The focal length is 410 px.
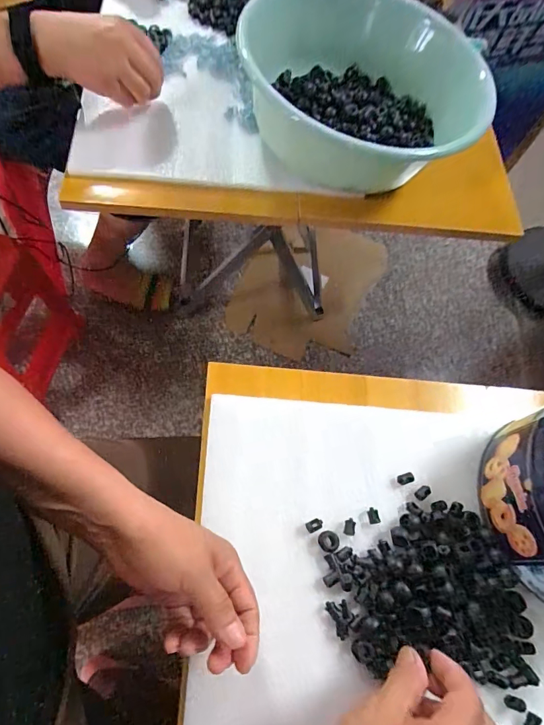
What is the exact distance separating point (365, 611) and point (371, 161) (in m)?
0.451

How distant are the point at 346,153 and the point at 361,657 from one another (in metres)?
0.481

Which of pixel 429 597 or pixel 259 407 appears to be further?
pixel 259 407

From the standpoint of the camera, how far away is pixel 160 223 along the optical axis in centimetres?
111.1

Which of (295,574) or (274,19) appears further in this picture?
(274,19)

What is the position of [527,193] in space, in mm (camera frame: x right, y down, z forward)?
(938, -609, 1763)

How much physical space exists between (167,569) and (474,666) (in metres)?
0.263

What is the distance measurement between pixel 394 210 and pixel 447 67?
24.7cm

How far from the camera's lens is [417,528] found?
367 mm

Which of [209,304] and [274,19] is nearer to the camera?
[274,19]

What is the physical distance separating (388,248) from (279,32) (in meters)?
0.707

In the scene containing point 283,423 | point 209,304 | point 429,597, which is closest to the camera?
point 429,597

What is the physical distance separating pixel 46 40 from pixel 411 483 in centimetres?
66.5

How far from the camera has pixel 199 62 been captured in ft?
2.246

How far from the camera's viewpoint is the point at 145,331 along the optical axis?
3.351 ft

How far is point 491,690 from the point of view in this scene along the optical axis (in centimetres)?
32.2

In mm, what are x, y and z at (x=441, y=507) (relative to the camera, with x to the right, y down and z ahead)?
(150, 135, 381)

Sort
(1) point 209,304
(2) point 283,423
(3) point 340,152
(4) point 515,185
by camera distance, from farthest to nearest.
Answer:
(4) point 515,185 > (1) point 209,304 > (3) point 340,152 > (2) point 283,423

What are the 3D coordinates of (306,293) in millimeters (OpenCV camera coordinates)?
(81, -171, 1142)

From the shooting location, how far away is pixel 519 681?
0.327 metres

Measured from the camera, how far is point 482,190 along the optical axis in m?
0.797

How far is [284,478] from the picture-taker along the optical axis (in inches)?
14.76

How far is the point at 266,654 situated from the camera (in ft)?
1.030
